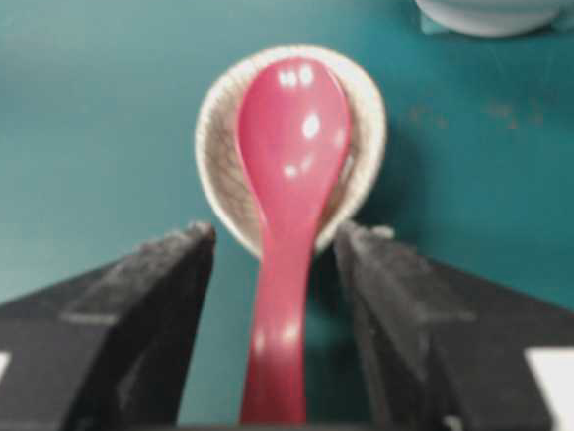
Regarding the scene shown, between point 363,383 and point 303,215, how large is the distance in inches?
1.97

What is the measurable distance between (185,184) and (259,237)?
0.057 metres

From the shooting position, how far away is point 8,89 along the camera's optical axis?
0.280m

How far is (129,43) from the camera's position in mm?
289

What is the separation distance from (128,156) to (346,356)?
0.117 m

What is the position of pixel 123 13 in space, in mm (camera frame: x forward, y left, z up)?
(303, 77, 95)

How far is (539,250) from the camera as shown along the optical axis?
0.197 m

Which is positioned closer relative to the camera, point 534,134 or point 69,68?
point 534,134

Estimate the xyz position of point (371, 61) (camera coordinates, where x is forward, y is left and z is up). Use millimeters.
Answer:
(259, -34, 62)

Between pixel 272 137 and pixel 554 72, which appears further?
pixel 554 72

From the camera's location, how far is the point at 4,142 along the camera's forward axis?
260 mm

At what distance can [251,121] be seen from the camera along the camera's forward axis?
20.7cm

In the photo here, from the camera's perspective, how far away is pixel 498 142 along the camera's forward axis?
22.4 centimetres

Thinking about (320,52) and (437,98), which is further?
(437,98)

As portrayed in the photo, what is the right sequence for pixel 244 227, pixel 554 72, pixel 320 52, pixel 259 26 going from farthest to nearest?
pixel 259 26 → pixel 554 72 → pixel 320 52 → pixel 244 227

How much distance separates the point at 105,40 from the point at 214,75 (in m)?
0.063

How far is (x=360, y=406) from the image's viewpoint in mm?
175

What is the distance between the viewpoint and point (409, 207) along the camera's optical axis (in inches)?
8.38

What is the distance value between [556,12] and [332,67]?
9.9 cm

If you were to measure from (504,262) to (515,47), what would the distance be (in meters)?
0.101

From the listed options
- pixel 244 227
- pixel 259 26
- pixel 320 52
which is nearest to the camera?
pixel 244 227

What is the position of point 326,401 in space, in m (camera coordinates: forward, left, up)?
(0.177, -0.011, -0.051)

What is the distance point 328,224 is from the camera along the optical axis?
0.188 meters
